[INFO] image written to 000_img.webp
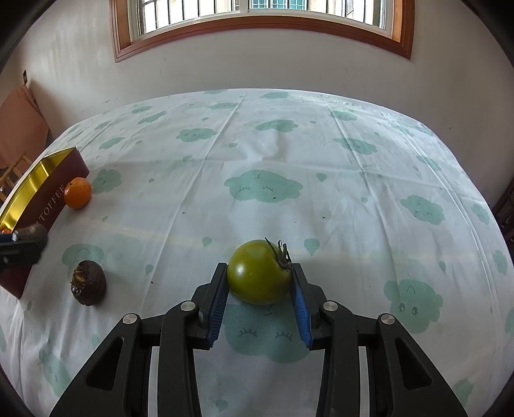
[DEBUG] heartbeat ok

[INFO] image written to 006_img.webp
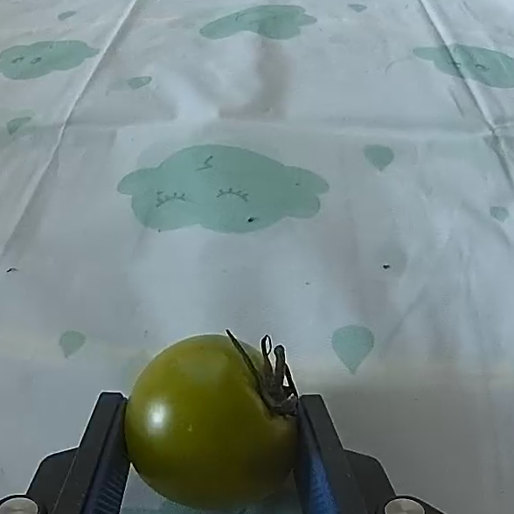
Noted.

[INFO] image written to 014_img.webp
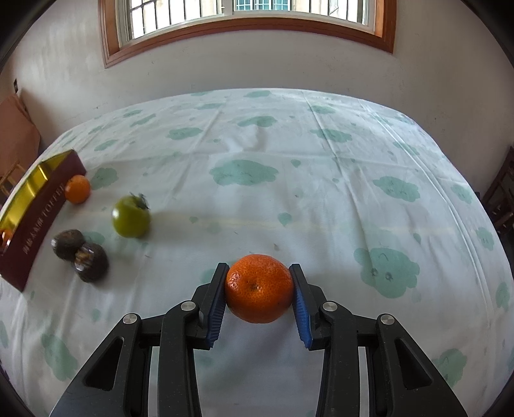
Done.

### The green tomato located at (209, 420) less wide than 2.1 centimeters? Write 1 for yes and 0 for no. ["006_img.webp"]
0

